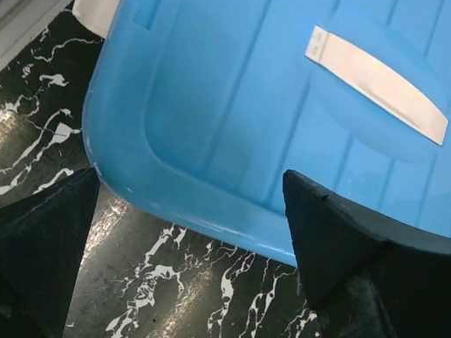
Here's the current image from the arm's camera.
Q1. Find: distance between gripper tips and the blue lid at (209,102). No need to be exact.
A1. 0.04 metres.

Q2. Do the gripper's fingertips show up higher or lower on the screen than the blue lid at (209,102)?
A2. Lower.

